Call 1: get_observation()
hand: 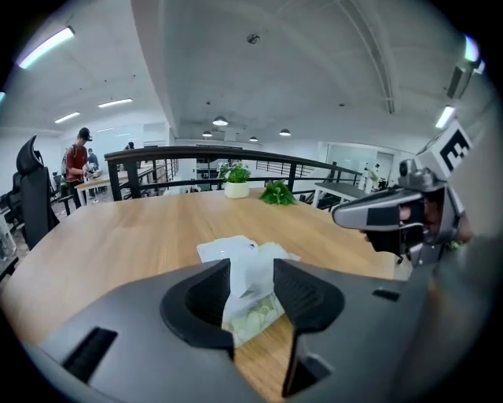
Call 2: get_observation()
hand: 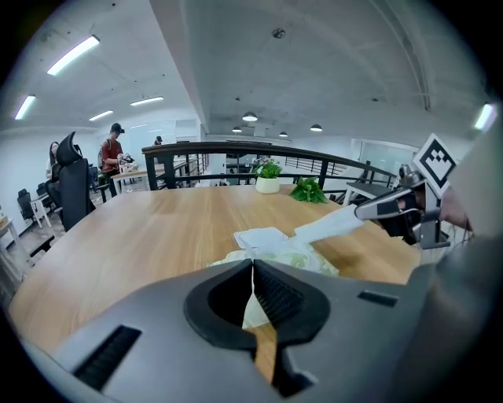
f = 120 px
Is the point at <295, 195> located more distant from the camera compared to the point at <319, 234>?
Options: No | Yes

Yes

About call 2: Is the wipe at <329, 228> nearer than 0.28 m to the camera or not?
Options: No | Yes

Yes

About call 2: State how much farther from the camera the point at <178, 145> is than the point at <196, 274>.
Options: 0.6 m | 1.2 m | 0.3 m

0.6 m

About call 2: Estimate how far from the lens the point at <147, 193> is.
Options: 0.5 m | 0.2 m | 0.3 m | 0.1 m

0.5 m

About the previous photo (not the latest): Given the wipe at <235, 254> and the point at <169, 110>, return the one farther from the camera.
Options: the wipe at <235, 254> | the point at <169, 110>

the point at <169, 110>

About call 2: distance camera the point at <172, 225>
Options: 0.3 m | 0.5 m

0.3 m

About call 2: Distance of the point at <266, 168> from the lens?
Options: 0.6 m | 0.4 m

0.6 m

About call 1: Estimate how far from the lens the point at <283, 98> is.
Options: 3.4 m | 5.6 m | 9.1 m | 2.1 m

3.4 m

